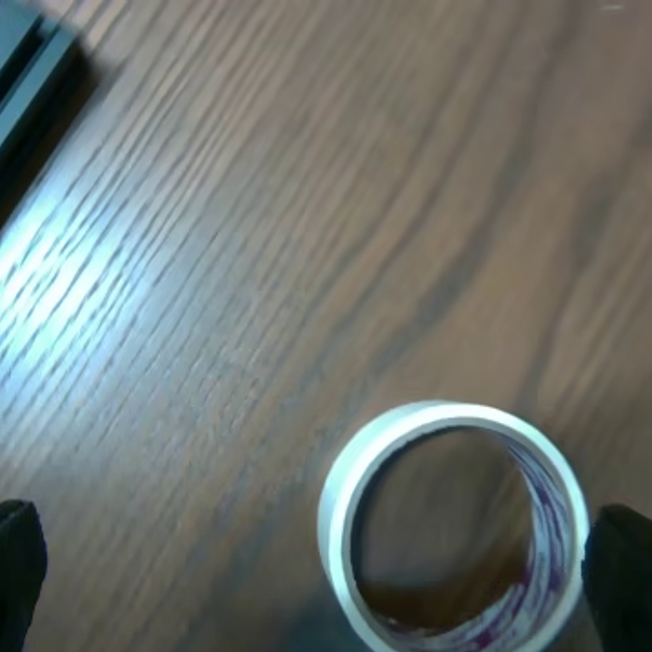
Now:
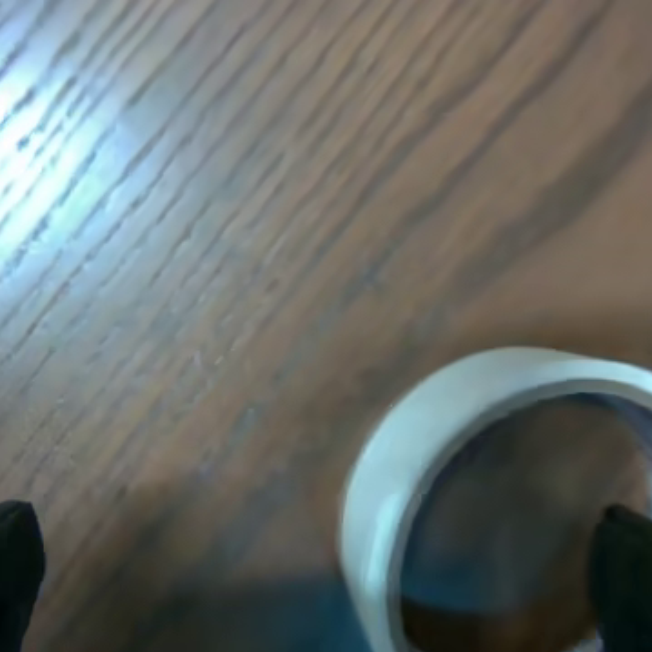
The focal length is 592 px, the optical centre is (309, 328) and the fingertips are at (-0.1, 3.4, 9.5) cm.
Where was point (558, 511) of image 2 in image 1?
[463, 511]
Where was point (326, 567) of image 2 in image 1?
[311, 566]
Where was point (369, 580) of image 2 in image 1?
[333, 567]
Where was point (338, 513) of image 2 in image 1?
[315, 527]
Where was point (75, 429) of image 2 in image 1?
[139, 489]
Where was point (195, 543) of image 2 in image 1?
[222, 558]
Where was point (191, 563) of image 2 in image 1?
[221, 572]
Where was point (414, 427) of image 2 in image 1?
[352, 460]
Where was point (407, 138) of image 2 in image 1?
[327, 280]
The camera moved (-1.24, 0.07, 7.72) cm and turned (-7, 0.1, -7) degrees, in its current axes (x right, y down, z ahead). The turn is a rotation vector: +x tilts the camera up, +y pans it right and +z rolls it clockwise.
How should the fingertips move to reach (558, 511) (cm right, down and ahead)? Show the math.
In image 1: (463, 511)
Lens distortion: small
Without the rotation = (463, 511) rotated by (7, -0.1, 7) degrees = (439, 451)
Shift in x = 439 - 558 = -119 px
Pixels from centre = 439 - 309 = 130 px
Depth = (focal length * move right - pixels from centre * move ahead) / shift = (592 * (-1.24) - 130 * 7.72) / (-119) = (-734.08 - 1003.6) / (-119) = -1737.68 / (-119) = 14.6 cm
Right of the camera = (x - centre x) * depth / focal length = (558 - 309) * 14.6 / 592 = 6.1 cm
Down from the camera = (y - centre y) * depth / focal length = (511 - 328) * 14.6 / 592 = 4.5 cm
From the fingertips = (right, down, depth) - fingertips = (6.1, 4.5, 14.6) - (-0.1, 3.4, 9.5) = (6.2, 1.1, 5.1) cm
Is that point where the fingertips would close? no
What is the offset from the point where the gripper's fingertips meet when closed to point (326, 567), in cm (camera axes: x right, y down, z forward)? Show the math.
In image 1: (311, 566)
Lens distortion: small
Without the rotation = (311, 566) rotated by (7, -0.1, 7) degrees = (286, 484)
Shift in y = 484 - 567 = -83 px
Pixels from centre = 484 - 328 = 156 px
Depth = (focal length * move down - pixels from centre * move ahead) / shift = (592 * 0.07 - 156 * 7.72) / (-83) = (41.44 - 1204.32) / (-83) = -1162.88 / (-83) = 14.0 cm
Right of the camera = (x - centre x) * depth / focal length = (326 - 309) * 14.0 / 592 = 0.4 cm
Down from the camera = (y - centre y) * depth / focal length = (567 - 328) * 14.0 / 592 = 5.7 cm
From the fingertips = (right, down, depth) - fingertips = (0.4, 5.7, 14.0) - (-0.1, 3.4, 9.5) = (0.5, 2.3, 4.5) cm
Is that point where the fingertips would close? no
